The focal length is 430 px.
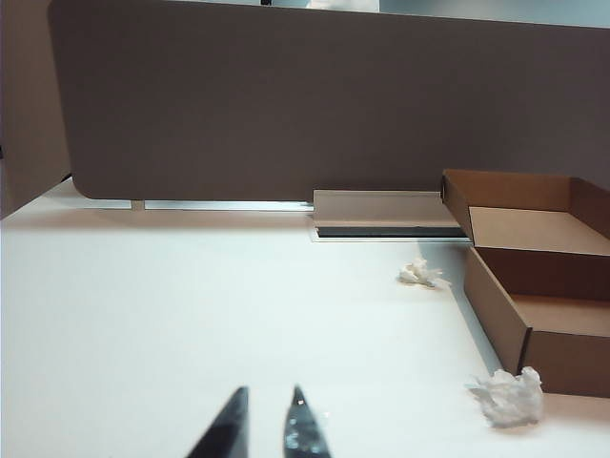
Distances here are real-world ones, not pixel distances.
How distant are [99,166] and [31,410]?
1.683ft

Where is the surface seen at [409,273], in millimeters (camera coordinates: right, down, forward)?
(127, 57, 569)

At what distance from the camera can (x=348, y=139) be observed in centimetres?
76.5

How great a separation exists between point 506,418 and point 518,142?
57.9 cm

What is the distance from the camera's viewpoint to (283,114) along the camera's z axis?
2.430 ft

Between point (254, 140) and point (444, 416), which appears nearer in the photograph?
point (444, 416)

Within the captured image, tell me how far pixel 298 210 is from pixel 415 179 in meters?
0.23

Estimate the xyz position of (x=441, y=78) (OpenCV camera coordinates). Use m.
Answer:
(0.217, -0.255, 0.732)

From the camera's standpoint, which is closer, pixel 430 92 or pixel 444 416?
pixel 444 416

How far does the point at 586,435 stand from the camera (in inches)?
13.34

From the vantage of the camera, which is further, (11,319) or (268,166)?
(268,166)

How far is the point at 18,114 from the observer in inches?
36.08

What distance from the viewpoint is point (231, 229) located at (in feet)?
2.38

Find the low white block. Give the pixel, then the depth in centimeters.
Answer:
[381,213], 78.3 centimeters

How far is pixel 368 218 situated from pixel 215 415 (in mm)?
502

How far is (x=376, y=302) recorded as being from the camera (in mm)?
517

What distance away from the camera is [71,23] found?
0.66 meters

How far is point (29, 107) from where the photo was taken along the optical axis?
912 mm
